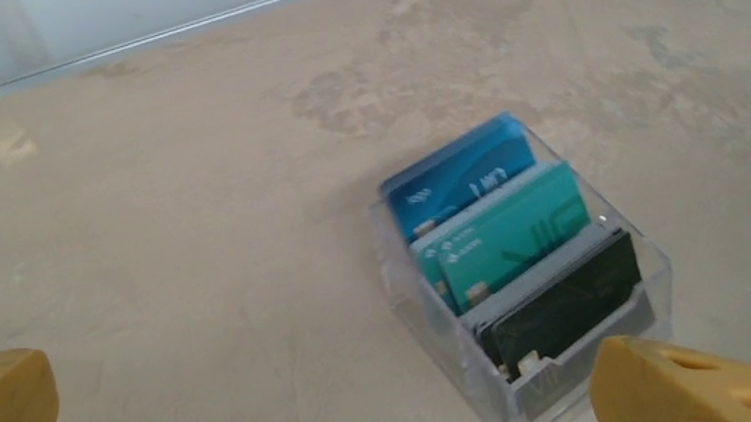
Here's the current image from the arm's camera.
Q: Sweeping your gaze down the frame from its upper edge, which would you notice first, the dark card seen at (563, 304) or the blue card seen at (465, 172)?
A: the blue card
Q: In a top-bottom mirrored copy of this photo, which side shows the teal card seen at (520, 227), left or right?
A: right
Q: Gripper shoves the blue card seen at (465, 172) sideways, camera view: which way does it go, right or left?
A: right
Q: Would the centre of the photo get closer to the teal card seen at (520, 227) if the teal card seen at (520, 227) were nudged slightly rightward?
A: no
